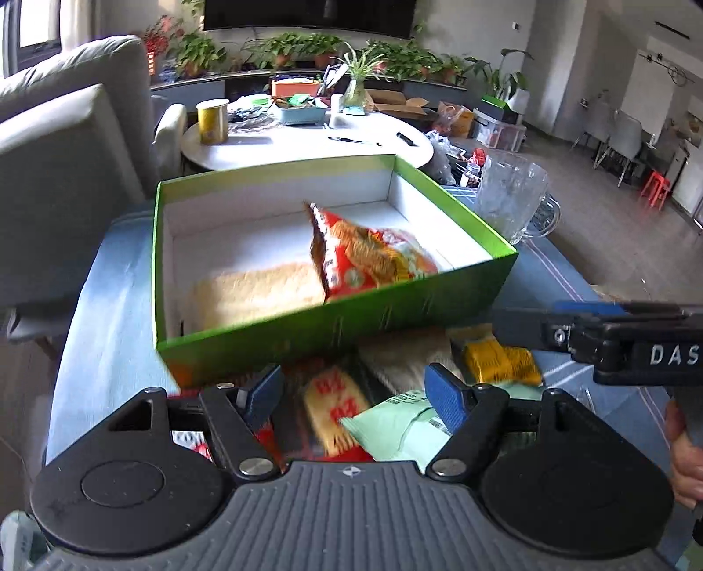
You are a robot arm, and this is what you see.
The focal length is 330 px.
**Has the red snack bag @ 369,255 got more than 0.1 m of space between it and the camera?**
Yes.

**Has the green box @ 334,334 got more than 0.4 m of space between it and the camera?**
No.

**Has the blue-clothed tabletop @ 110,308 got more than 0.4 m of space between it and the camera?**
No.

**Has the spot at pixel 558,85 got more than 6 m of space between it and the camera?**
No.

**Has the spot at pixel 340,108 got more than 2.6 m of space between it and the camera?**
No.

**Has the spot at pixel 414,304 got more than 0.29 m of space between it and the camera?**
No.

